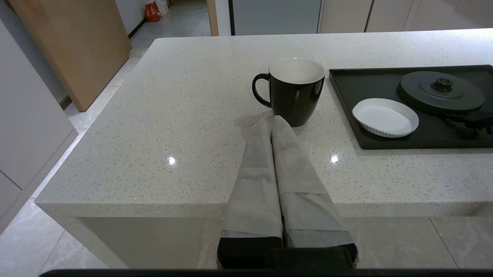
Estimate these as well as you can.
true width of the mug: 9.7 cm
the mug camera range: 38.4 cm
